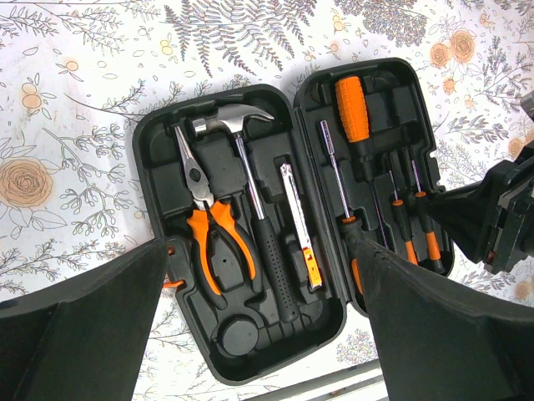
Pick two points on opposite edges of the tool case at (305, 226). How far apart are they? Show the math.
Physical span ~ 24.6 cm
Endpoints: (266, 85), (336, 336)
Apparent span = sqrt((336 - 266)**2 + (336 - 85)**2) = 261 px
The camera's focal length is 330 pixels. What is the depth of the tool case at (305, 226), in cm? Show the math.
Distance = focal length * physical span / apparent span = 330 * 24.6 / 261 = 31.1 cm
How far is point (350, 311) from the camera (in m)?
0.36
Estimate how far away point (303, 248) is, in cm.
30.8
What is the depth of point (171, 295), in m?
0.30
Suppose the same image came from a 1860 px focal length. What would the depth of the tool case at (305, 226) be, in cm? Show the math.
Distance = focal length * physical span / apparent span = 1860 * 24.6 / 261 = 175.3 cm
